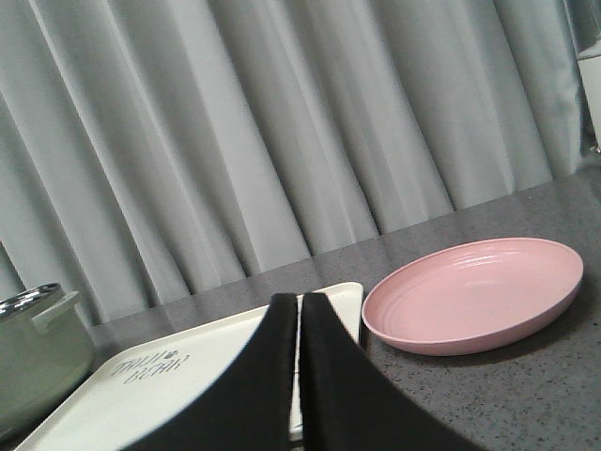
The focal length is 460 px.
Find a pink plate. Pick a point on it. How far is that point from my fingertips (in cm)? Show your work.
Where the fingertips would meet: at (300, 326), depth ~ 12.0 cm
Pink plate: at (476, 296), depth ~ 45.2 cm
Ahead = object depth - fingertip depth = 45.2 - 12.0 = 33.2 cm
Right of the fingertips ~ 17.0 cm
Down from the fingertips ~ 5.3 cm
Total distance = sqrt(ahead**2 + right**2 + down**2) = sqrt(33.2**2 + 17.0**2 + 5.3**2) = 37.7 cm
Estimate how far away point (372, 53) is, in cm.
73.4
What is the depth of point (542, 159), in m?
0.738
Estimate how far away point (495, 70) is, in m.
0.714
